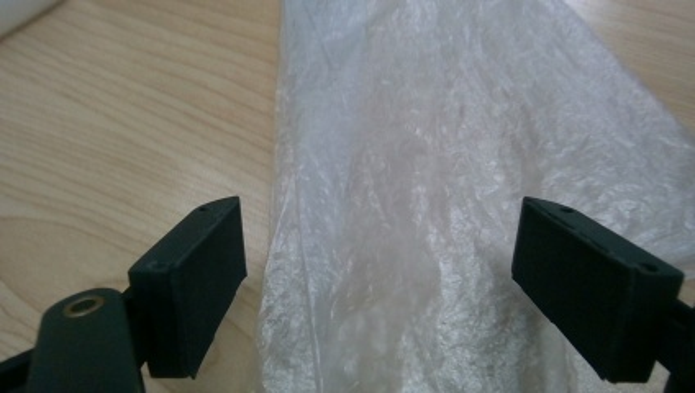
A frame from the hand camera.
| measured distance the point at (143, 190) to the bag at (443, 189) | 10 cm |
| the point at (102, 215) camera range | 12 cm |
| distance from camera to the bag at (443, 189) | 12 cm |
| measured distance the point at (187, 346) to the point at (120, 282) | 5 cm |
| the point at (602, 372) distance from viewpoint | 7 cm |
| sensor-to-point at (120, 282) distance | 11 cm |
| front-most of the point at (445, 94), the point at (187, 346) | The point at (187, 346) |
